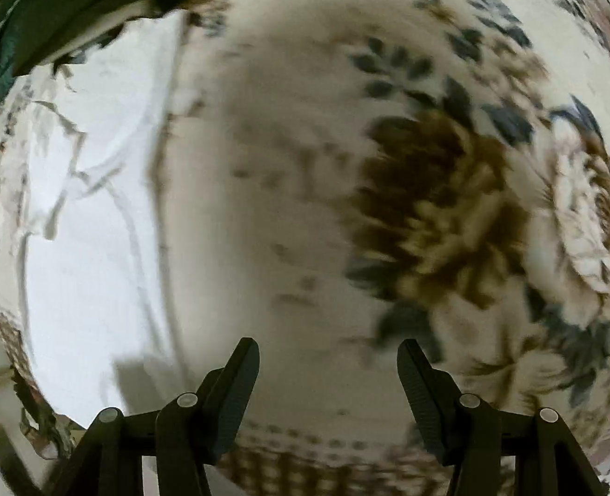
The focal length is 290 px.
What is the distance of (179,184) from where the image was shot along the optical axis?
0.239 meters

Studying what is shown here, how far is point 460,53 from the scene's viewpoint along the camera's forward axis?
19.7 centimetres

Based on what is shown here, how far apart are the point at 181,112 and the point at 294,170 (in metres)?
0.140

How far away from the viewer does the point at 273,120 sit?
8.88 inches

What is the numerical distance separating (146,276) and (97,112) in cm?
23.9

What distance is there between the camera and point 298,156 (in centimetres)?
21.9

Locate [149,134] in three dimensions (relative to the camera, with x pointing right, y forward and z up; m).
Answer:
(-0.164, 0.251, 0.120)

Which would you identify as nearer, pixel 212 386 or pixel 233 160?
pixel 212 386

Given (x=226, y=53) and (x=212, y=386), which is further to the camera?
(x=226, y=53)

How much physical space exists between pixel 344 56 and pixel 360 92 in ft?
0.149

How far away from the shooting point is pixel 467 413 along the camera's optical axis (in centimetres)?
5.8

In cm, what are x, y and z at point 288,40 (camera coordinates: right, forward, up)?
(-1.9, 22.7, 20.5)

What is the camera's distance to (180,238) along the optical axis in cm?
23.6

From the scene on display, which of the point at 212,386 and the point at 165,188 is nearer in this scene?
the point at 212,386

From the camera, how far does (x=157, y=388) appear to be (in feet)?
0.766

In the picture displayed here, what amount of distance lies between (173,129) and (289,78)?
12.2 centimetres

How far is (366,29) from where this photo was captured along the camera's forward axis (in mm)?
213
